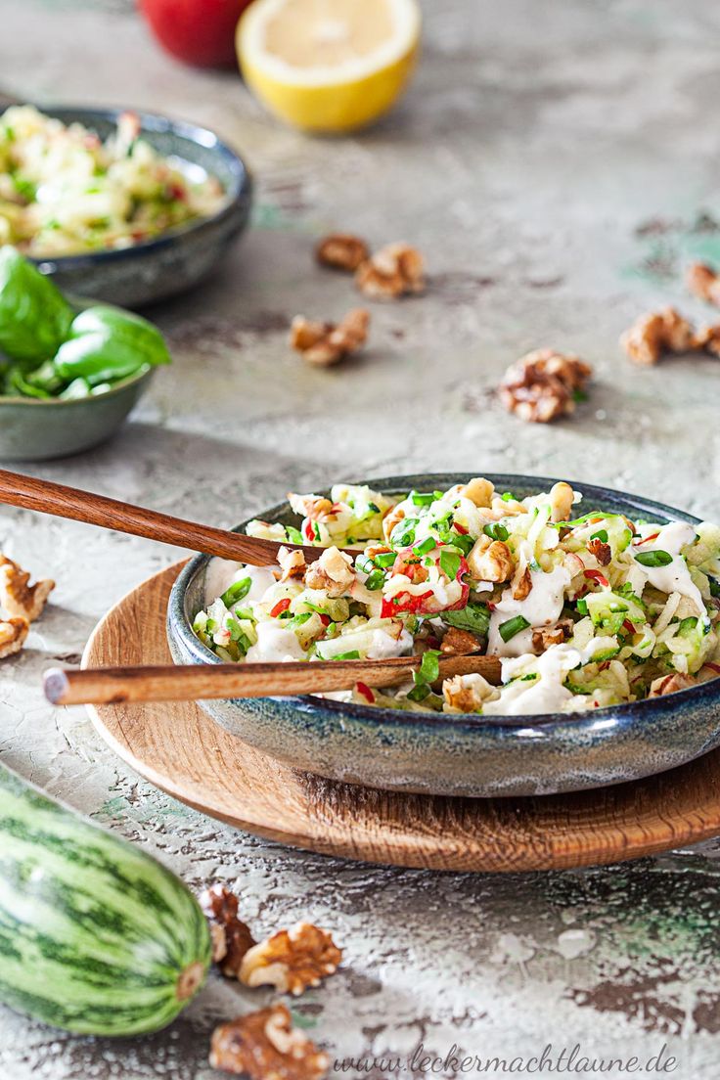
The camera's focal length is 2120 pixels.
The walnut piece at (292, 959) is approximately 1.9 centimeters in width.
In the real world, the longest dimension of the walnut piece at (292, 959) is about 2.9 centimeters.
